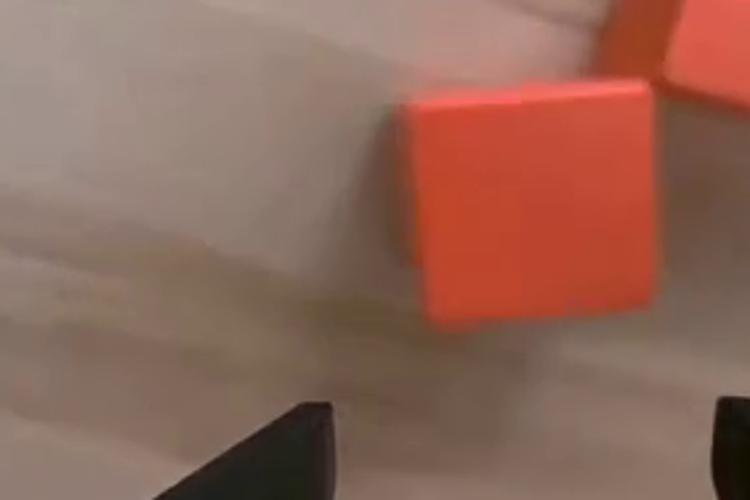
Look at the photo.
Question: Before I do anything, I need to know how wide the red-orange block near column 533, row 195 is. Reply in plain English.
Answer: Best guess: 31 mm.

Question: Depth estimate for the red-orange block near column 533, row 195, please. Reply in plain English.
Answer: I'd estimate 108 mm.

